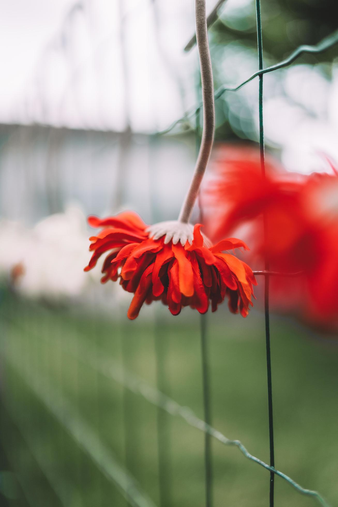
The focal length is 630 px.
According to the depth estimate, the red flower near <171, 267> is 29.2 centimeters from the camera.
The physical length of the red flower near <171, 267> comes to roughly 7.8 centimeters.
